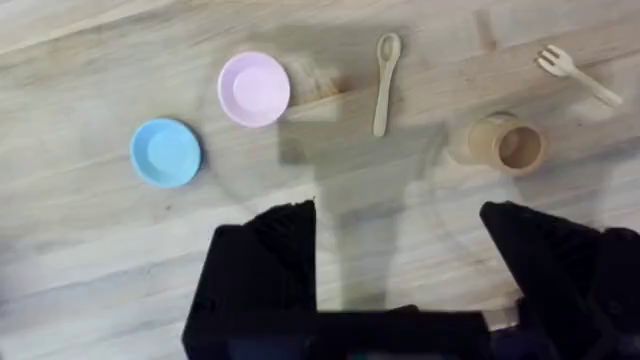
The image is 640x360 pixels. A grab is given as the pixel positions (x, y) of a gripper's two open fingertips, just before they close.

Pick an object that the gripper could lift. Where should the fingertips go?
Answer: [[490, 177], [519, 109]]

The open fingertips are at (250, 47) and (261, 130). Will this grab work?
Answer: Yes

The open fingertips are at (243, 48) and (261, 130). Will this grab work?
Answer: Yes

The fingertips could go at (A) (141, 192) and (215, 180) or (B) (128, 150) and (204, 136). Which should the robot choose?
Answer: B

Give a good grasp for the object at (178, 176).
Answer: [[148, 116], [188, 186]]

